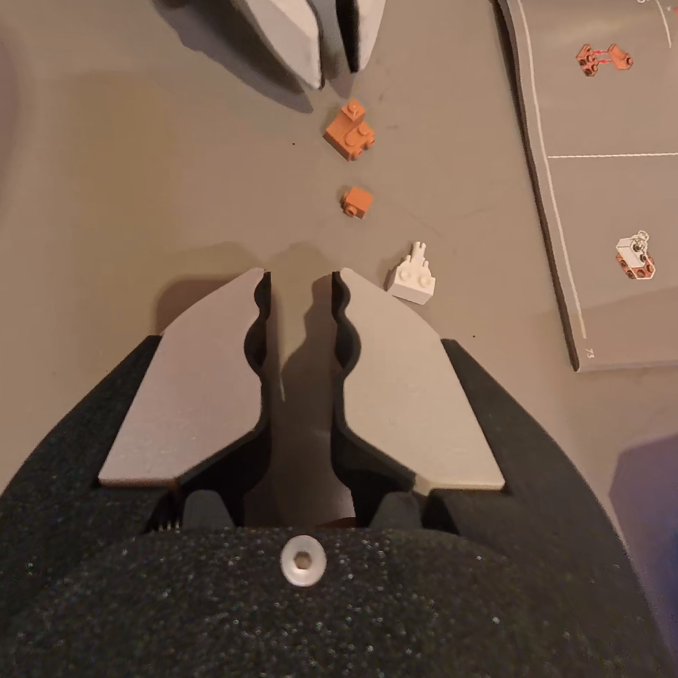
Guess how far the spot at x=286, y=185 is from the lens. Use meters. 0.158 m
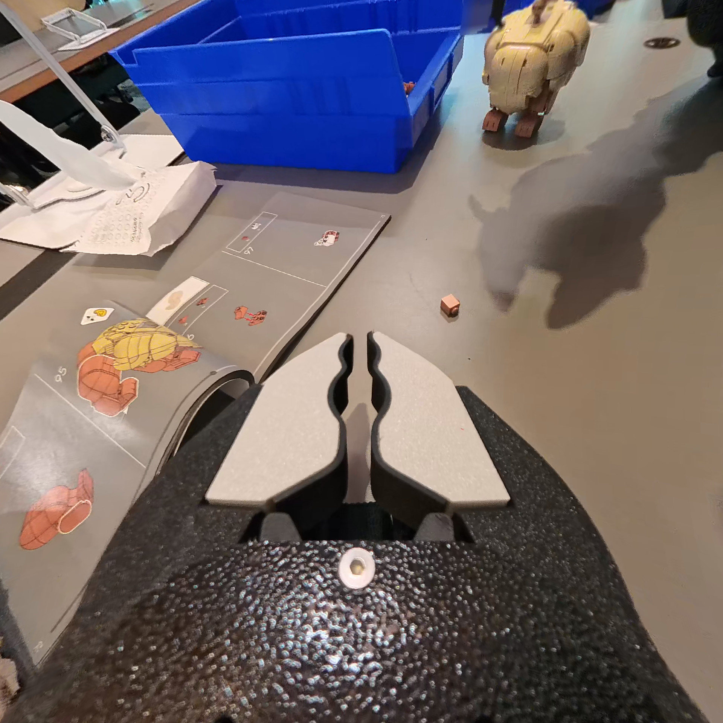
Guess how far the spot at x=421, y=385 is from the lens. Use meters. 0.095 m
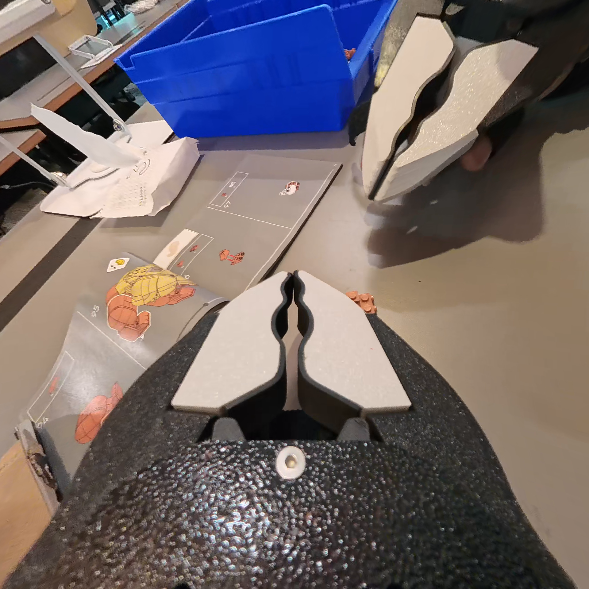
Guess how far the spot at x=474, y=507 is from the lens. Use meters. 0.044 m
